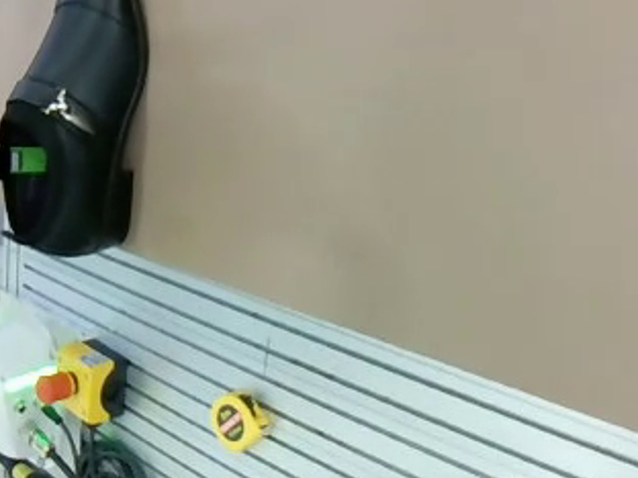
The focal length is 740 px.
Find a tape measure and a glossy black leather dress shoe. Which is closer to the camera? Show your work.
Tape measure: pixel (242, 421), depth ≈ 74.4 cm
Glossy black leather dress shoe: pixel (78, 94), depth ≈ 56.1 cm
Compare the depths: 56.1 < 74.4
Closer: glossy black leather dress shoe
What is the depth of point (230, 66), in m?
0.526
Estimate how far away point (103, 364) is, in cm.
86.7
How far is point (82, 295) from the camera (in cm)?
93.5
